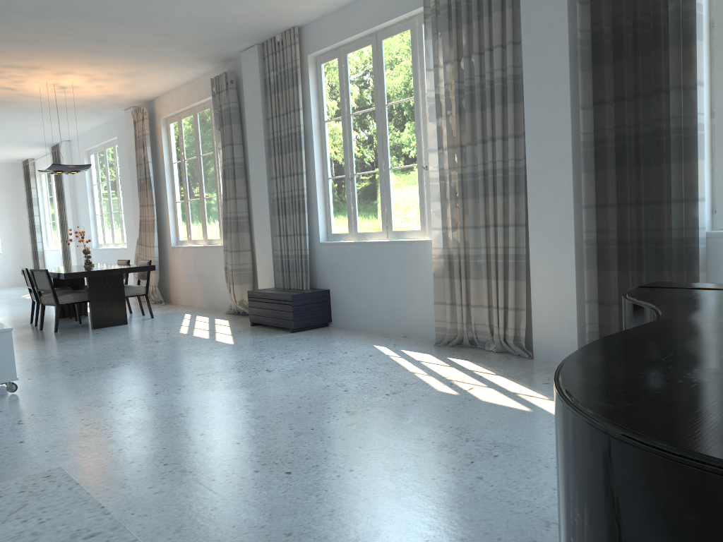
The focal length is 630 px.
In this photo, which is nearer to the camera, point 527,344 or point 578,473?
point 578,473

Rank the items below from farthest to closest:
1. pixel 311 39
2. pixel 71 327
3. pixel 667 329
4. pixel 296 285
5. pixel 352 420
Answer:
1. pixel 71 327
2. pixel 296 285
3. pixel 311 39
4. pixel 352 420
5. pixel 667 329

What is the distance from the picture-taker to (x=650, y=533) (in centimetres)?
74

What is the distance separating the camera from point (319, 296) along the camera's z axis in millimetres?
6716

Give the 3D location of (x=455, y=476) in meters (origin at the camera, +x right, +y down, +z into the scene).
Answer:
(0.40, 0.84, 2.68)

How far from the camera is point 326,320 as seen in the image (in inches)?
267

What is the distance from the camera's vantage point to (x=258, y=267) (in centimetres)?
767

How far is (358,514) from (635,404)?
1.71 metres

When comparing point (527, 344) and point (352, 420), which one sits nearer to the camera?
point (352, 420)

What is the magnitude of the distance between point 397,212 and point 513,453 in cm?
346

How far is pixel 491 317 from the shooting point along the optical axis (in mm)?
5046

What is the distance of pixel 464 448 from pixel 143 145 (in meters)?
8.45

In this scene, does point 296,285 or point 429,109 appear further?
point 296,285

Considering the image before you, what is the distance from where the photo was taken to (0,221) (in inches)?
637

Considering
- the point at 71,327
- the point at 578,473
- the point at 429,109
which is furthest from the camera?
the point at 71,327

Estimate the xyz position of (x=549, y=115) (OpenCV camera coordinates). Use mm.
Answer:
(1324, -1151, 4405)

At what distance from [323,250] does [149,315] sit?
10.7ft

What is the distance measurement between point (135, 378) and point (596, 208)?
363 cm

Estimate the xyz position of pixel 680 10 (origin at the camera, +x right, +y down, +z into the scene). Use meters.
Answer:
(1.88, -1.58, 3.68)

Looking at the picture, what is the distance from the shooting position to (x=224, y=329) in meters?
7.09

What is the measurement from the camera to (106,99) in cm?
959

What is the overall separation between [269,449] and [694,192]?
2.94 meters

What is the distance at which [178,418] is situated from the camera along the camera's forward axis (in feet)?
12.3
